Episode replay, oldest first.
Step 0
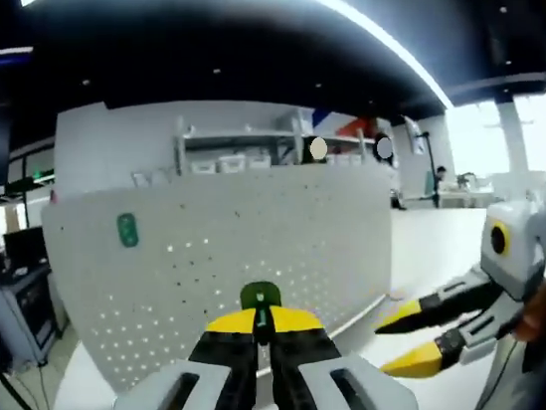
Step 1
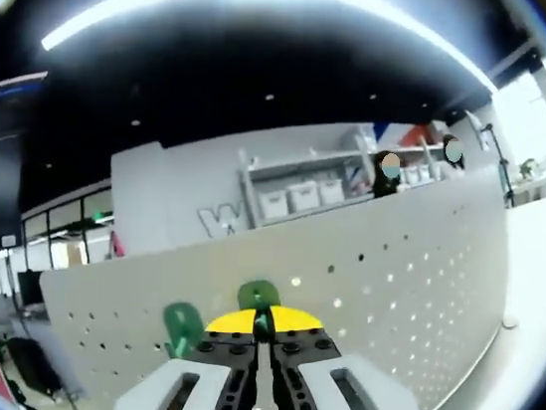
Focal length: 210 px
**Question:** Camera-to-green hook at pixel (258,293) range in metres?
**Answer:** 0.12

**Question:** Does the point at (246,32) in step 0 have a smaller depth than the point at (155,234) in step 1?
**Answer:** Yep

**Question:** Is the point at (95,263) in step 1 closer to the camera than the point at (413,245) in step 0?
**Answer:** Yep

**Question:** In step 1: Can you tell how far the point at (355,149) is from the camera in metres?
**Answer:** 2.59

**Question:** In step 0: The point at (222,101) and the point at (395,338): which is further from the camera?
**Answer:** point at (222,101)

